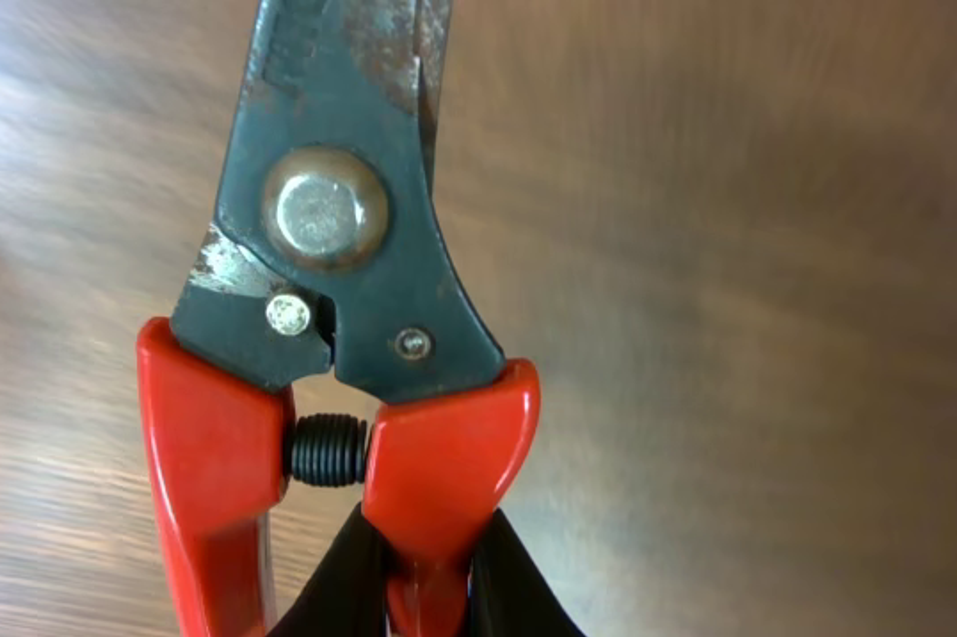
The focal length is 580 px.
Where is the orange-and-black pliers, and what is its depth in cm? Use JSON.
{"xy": [322, 290], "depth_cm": 7.3}
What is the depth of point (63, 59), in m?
0.16
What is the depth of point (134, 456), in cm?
18.7
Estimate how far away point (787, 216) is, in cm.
18.4
